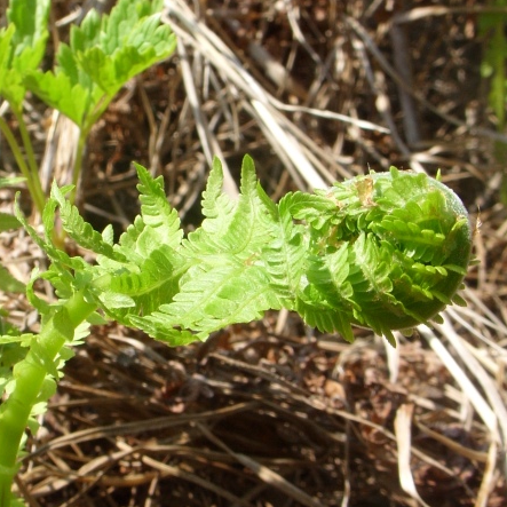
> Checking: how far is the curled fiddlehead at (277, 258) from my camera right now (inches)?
11.5 in
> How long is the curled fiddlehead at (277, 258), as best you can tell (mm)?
98 mm
